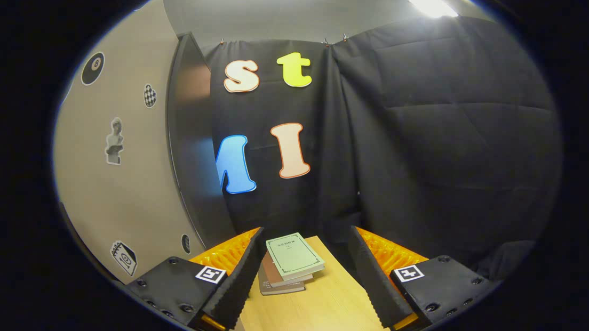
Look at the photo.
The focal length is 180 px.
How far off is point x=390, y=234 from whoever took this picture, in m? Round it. The depth is 0.76 meters.
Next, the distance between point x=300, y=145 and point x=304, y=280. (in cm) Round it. Around 74 centimeters, point to point.
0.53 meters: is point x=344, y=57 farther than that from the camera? yes
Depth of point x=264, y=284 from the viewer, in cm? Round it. 50 centimeters.
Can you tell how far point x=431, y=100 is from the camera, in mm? Point x=431, y=100 sits about 512 millimeters away.
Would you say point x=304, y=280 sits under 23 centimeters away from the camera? no
